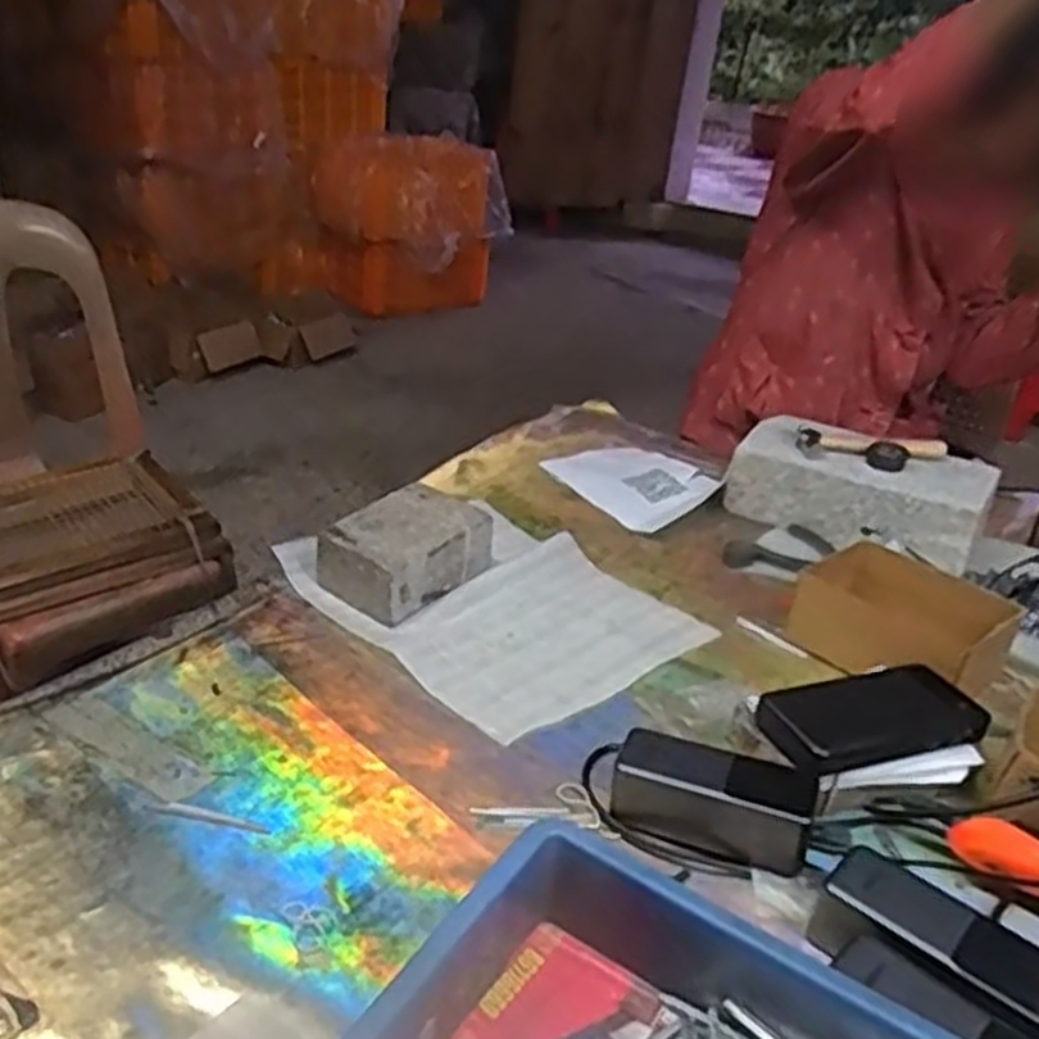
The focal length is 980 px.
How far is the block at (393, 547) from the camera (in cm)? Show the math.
Endpoints: (332, 595), (478, 506)
True size ≈ 16.4 cm
Size in the image = √((478 − 332)² + (595 − 506)²) = 171 px
Distance = focal length × true size ÷ size in the image = 980 × 16.4 ÷ 171 = 94.0 cm
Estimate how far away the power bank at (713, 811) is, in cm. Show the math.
Endpoints: (611, 775), (809, 827)
True size ≈ 14.1 cm
Size in the image = √((809 − 611)² + (827 − 775)²) = 205 px
Distance = focal length × true size ÷ size in the image = 980 × 14.1 ÷ 205 = 67.4 cm
